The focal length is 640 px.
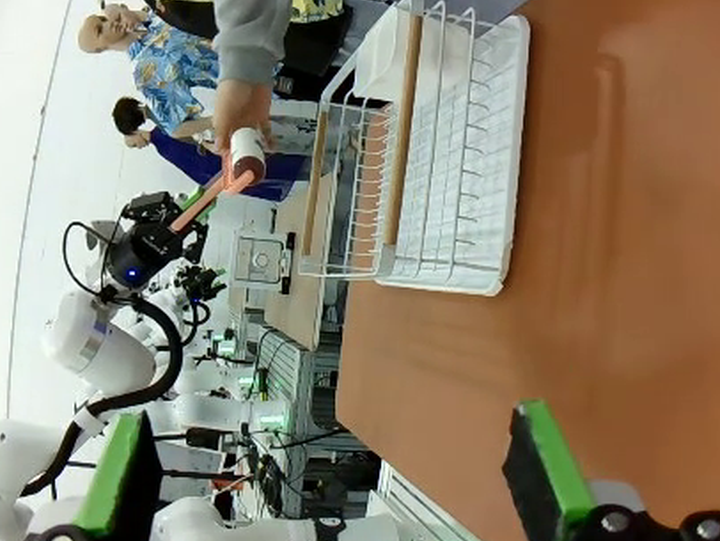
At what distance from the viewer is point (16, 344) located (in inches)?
131.62

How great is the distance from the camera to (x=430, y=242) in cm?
94.8

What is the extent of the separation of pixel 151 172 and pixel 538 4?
3238 millimetres

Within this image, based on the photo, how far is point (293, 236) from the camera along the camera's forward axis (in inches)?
98.78

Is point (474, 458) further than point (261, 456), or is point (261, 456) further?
point (261, 456)

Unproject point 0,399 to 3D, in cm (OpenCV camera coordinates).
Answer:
(-210.2, 76.9, 331.4)

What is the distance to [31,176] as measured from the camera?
335.2cm

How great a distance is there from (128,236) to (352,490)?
157.3 centimetres

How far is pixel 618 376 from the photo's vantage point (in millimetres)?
492

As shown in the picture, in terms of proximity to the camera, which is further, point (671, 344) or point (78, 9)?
point (78, 9)

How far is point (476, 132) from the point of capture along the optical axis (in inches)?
31.91

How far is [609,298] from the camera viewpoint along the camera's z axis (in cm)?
51.9

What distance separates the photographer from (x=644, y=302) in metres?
0.473

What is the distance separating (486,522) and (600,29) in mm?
527

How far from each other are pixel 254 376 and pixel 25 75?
235.7cm

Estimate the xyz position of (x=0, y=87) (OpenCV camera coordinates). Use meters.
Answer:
(-2.108, -1.071, 3.263)

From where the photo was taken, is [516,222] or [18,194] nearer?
[516,222]

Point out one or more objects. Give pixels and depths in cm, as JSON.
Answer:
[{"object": "table", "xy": [715, 268], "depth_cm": 40.1}]
